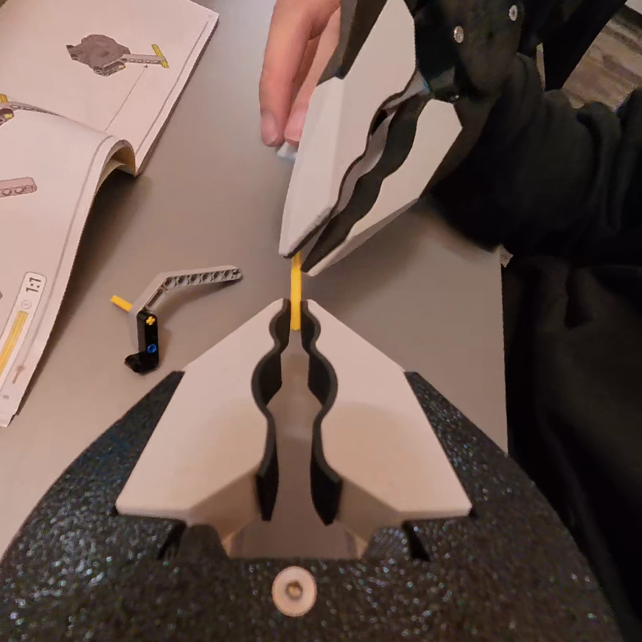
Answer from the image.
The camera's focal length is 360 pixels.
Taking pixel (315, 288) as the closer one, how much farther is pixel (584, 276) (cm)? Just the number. 5.0
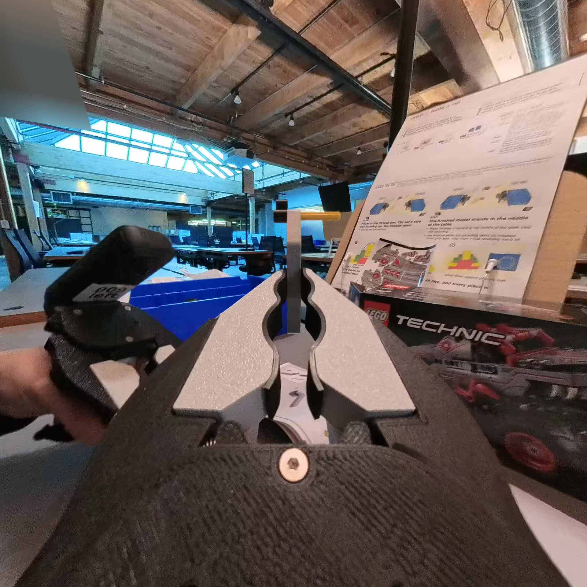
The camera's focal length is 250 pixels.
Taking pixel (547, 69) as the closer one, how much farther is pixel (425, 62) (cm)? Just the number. 315.0
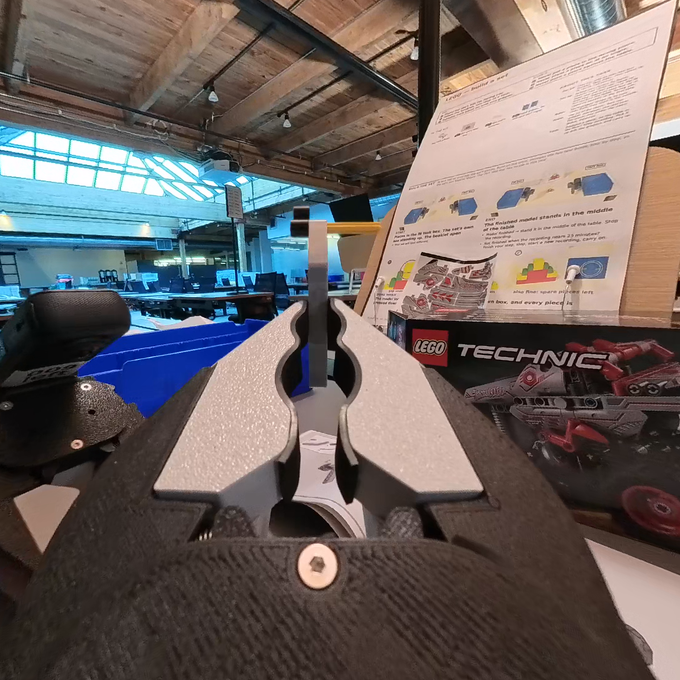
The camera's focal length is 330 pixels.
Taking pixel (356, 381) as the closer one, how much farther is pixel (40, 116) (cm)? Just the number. 363.5
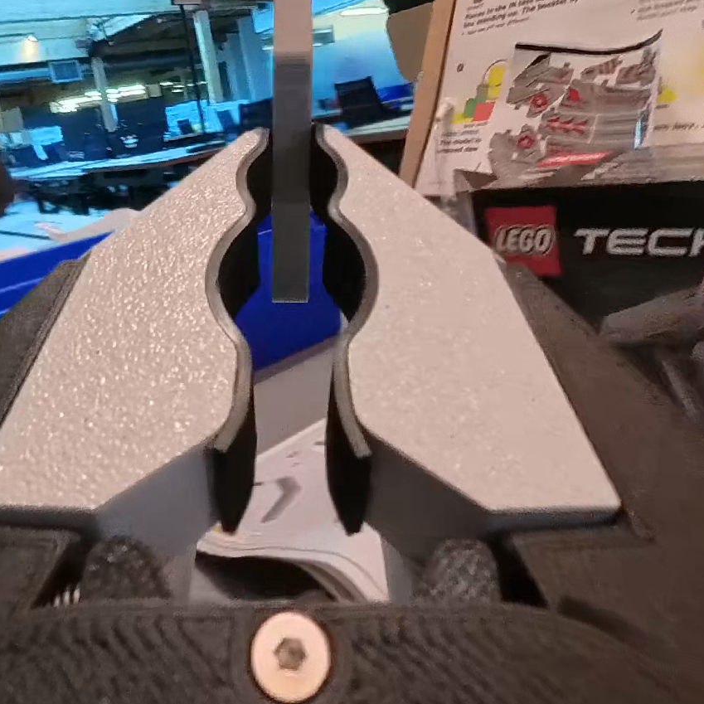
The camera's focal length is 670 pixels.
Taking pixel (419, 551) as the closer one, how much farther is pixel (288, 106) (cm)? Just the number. 4.5
